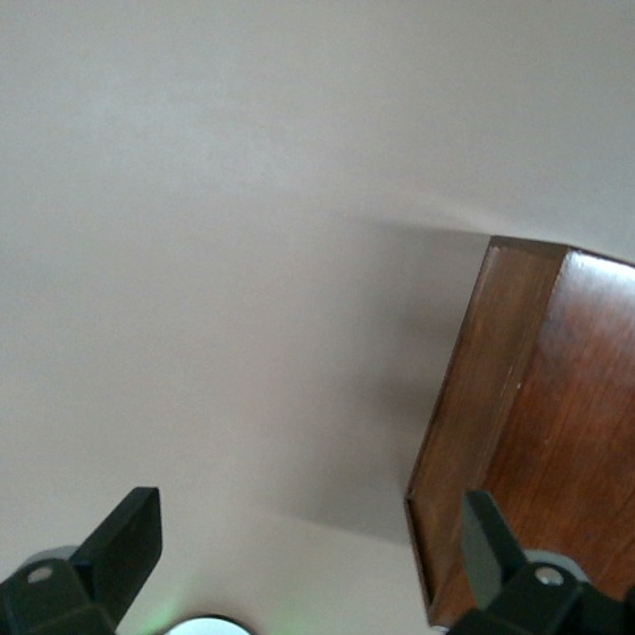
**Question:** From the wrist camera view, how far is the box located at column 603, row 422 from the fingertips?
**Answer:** 327 millimeters.

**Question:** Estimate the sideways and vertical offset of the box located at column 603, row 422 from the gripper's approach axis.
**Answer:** 218 millimeters right, 38 millimeters down.

